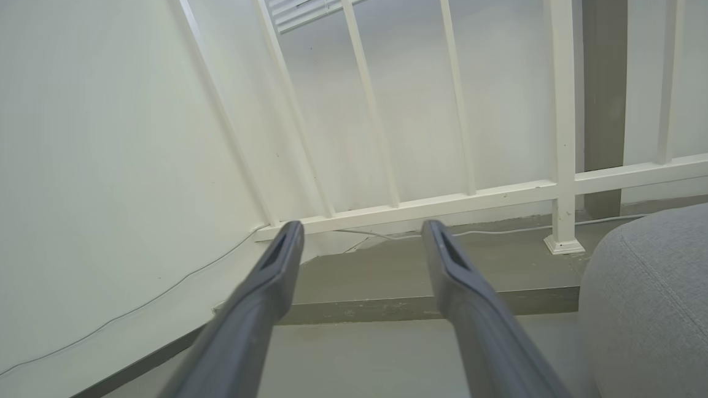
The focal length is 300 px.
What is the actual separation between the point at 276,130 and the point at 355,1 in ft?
1.318

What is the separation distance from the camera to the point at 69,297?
0.713 metres

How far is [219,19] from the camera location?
77.6 centimetres

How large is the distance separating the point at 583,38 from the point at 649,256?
27.77 inches

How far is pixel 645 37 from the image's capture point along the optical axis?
0.672m

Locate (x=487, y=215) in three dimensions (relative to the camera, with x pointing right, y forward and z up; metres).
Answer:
(0.418, 0.938, -0.052)

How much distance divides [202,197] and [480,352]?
89.8 centimetres

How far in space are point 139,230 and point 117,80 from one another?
1.227ft

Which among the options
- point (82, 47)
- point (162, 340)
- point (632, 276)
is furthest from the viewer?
point (162, 340)

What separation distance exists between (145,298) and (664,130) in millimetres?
1299

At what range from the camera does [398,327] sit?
740mm

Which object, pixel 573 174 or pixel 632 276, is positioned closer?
pixel 632 276

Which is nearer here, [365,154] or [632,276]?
[632,276]

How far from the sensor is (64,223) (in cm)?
68.6

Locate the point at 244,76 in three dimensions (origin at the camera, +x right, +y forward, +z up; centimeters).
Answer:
(-30.2, 83.3, 33.9)

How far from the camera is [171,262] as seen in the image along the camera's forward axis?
2.713ft

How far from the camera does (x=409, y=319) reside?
747 millimetres

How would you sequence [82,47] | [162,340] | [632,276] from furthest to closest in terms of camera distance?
[162,340] > [82,47] > [632,276]

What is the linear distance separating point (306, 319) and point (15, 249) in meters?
0.701

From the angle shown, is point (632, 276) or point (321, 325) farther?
point (321, 325)

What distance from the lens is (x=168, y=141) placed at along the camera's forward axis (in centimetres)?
77.1

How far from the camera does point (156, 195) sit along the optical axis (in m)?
0.781

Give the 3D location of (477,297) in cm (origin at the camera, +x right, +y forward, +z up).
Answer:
(3.1, 7.5, -2.5)
